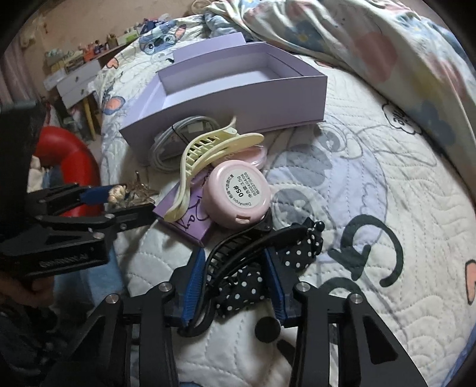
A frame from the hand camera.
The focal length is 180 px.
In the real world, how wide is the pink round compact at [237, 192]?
4.6 centimeters
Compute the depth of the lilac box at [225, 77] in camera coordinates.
28.8 centimeters
